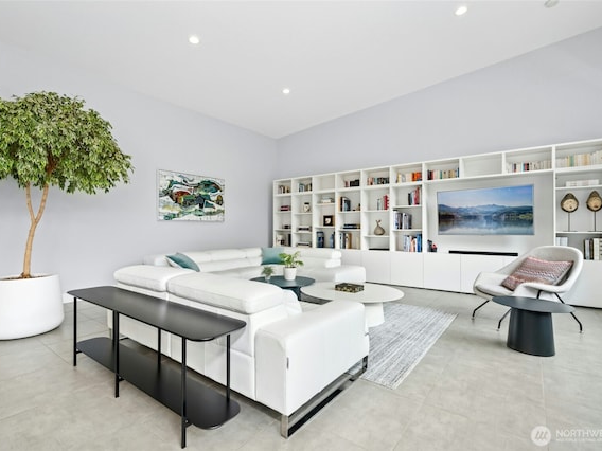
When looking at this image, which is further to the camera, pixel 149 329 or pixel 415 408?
pixel 149 329

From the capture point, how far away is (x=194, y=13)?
3195 millimetres

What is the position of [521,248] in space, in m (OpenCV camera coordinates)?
(3.21, 0.33, 4.54)

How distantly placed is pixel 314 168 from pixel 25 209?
4966 mm

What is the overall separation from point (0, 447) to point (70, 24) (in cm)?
397

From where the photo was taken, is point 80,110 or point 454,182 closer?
point 80,110

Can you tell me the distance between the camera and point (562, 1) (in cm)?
341

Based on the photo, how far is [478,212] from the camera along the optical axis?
4776 mm

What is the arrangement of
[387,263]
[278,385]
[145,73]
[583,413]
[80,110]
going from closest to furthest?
[278,385] < [583,413] < [80,110] < [145,73] < [387,263]

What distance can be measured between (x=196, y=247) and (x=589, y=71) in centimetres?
636

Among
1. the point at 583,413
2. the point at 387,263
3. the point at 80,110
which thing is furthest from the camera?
the point at 387,263

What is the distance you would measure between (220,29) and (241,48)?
40 centimetres

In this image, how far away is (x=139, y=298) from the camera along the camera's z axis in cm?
204

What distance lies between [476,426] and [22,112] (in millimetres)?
3934

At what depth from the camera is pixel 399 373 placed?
2153 mm

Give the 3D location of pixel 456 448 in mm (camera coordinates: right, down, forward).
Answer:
(714, 1031, 1425)

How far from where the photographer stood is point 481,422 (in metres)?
1.62

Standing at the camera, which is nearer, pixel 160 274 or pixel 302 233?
pixel 160 274

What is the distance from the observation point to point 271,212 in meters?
7.25

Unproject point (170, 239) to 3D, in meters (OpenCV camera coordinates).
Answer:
(-2.30, 0.25, 5.19)

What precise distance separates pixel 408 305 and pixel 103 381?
3376mm

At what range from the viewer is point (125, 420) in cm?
158

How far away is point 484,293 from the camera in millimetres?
3360
